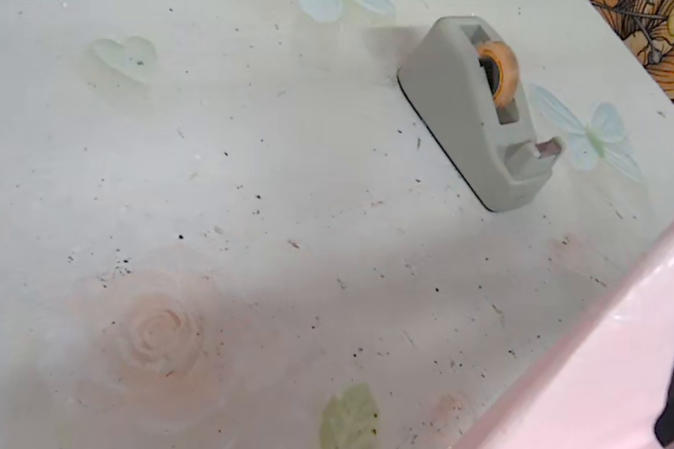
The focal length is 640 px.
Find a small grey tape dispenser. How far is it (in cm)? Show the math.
Position in the image: (457, 68)
Edges: (428, 32), (538, 189)
Apparent size = √((538 − 428)² + (189 − 32)²) = 192 px
Actual size ≈ 11.8 cm
Depth = focal length × actual size ÷ apparent size = 640 × 11.8 ÷ 192 = 39.3 cm
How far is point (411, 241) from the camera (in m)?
0.371
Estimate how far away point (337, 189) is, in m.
0.366
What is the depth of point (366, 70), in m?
0.435
